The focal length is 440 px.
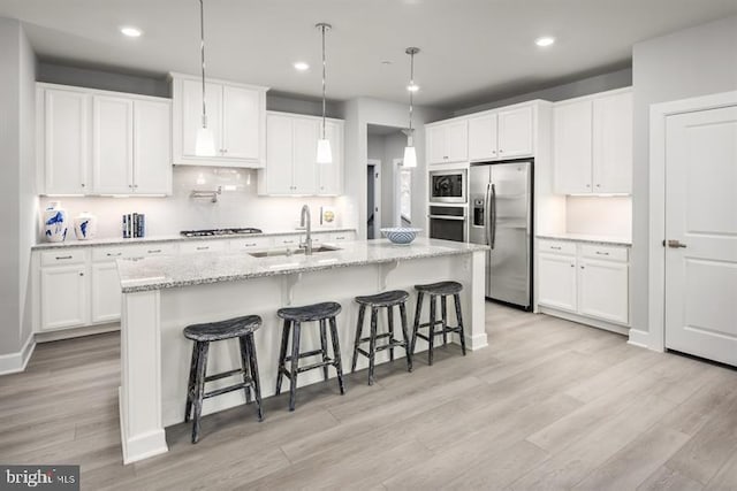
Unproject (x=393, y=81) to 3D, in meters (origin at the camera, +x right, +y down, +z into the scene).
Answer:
(0.29, -1.92, 5.07)

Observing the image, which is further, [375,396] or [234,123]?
[234,123]

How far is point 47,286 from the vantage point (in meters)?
3.99

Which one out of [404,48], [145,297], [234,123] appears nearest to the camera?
[145,297]

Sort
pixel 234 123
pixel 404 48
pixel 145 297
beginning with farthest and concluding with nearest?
pixel 234 123 → pixel 404 48 → pixel 145 297

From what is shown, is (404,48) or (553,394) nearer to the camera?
(553,394)

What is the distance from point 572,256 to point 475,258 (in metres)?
1.46

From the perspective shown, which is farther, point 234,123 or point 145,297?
point 234,123

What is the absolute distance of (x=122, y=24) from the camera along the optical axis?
3.47 meters

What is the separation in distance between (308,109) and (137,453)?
16.1 feet

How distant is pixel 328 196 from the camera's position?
6219 millimetres

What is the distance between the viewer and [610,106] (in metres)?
4.39

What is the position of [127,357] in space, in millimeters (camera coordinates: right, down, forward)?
(-1234, 572, 2232)

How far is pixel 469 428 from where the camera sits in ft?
8.35

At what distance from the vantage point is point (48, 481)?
2119 mm

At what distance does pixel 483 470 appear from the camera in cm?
214

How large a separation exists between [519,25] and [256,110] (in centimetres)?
311

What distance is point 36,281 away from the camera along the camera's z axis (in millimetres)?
3926

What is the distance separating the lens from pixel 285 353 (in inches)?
115

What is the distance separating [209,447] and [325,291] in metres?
1.26

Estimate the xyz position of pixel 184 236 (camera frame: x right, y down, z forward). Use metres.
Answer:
(-2.05, -0.10, 4.88)

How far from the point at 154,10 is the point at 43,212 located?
2.46 m

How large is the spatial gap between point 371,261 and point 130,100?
3359 mm
